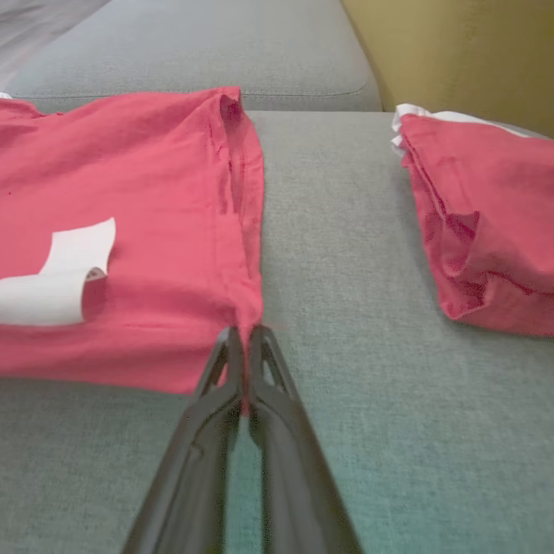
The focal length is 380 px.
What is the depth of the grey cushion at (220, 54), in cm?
56.8
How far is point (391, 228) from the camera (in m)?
0.218
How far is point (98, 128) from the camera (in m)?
0.264
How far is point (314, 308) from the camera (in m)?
0.179
